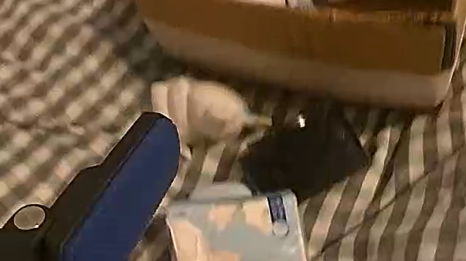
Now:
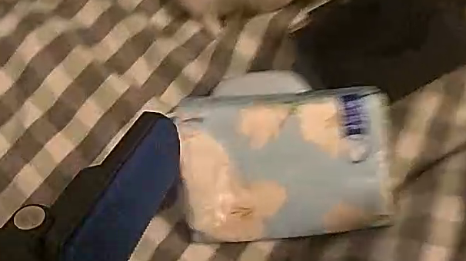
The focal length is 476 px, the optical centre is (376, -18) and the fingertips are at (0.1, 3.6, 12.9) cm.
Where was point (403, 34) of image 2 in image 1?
[311, 157]
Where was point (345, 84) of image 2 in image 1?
[274, 189]
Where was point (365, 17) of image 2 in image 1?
[285, 146]
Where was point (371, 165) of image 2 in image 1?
[291, 239]
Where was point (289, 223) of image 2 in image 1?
out of view
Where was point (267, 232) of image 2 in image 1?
out of view
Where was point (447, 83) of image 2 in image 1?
[347, 184]
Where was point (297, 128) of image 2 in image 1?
[243, 217]
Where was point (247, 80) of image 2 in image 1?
[212, 188]
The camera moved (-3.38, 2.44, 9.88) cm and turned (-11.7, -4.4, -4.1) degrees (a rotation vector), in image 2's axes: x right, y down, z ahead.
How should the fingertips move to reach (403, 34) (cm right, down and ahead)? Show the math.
In image 1: (311, 157)
Lens distortion: too large to triangulate
Depth by eye: about 18.6 cm
Right of the camera = (x - centre x) * depth / focal length = (403 - 376) * 18.6 / 476 = 1.1 cm
Down from the camera = (y - centre y) * depth / focal length = (34 - (-18)) * 18.6 / 476 = 2.0 cm
From the fingertips = (right, down, depth) - fingertips = (1.1, 2.0, 18.6) - (0.1, 3.6, 12.9) = (1.0, -1.6, 5.7) cm
Between the fingers? no
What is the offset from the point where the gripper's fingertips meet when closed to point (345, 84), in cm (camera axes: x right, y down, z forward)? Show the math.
In image 1: (274, 189)
Lens distortion: too large to triangulate
Depth by eye: about 18.4 cm
Right of the camera = (x - centre x) * depth / focal length = (345 - 376) * 18.4 / 476 = -1.2 cm
Down from the camera = (y - centre y) * depth / focal length = (84 - (-18)) * 18.4 / 476 = 3.9 cm
From the fingertips = (right, down, depth) - fingertips = (-1.2, 3.9, 18.4) - (0.1, 3.6, 12.9) = (-1.3, 0.3, 5.5) cm
Between the fingers? no
